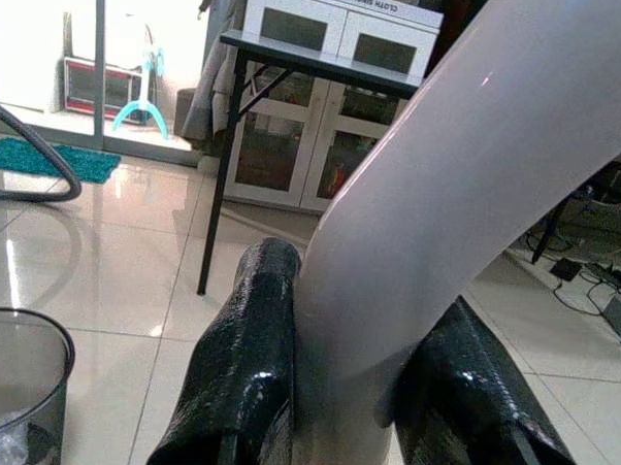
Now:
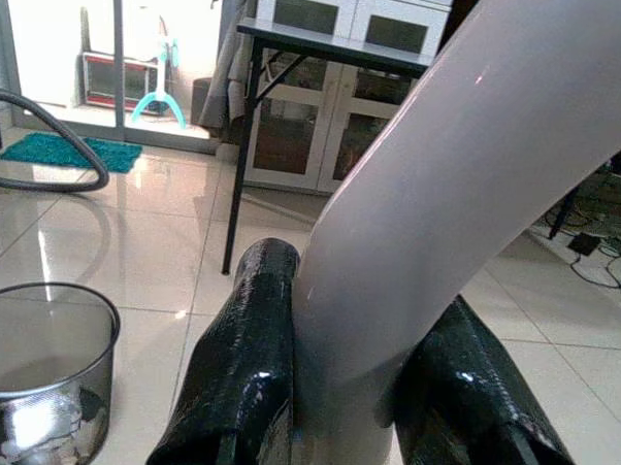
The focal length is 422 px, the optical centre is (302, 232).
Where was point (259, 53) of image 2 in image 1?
[243, 66]
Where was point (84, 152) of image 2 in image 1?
[54, 160]
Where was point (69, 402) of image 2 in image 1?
[13, 444]
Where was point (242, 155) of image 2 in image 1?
[223, 168]
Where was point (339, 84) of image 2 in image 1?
[326, 100]
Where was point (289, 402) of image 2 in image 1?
on the gripper
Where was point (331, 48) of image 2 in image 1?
[319, 64]
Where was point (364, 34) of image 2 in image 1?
[353, 52]
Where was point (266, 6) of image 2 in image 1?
[253, 19]
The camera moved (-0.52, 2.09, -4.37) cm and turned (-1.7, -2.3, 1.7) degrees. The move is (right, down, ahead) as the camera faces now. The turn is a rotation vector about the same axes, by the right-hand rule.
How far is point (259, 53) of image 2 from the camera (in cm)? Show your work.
Same point in image 1: (243, 66)
Lens distortion: small
Corrected for the turn = (243, 66) rotated by (1.7, 2.3, -1.7) degrees = (254, 54)
Shift in x = 254 - 259 = -5 px, too small to triangulate
Depth by eye: about 92.8 cm
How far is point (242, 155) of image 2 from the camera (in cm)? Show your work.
Same point in image 1: (223, 168)
Lens distortion: small
Corrected for the turn = (223, 168) rotated by (1.7, 2.3, -1.7) degrees = (238, 158)
Shift in x = 238 - 242 = -4 px, too small to triangulate
Depth by eye: about 103.1 cm
